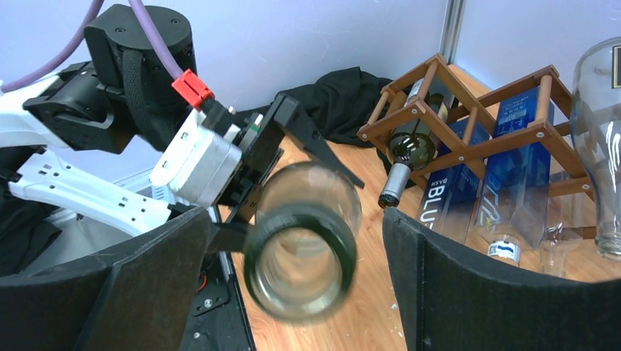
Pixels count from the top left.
required lateral move for the wine rack at (540, 131) = right
forward TCP travel left to the wine rack at (540, 131) (centimeters) = 20.0
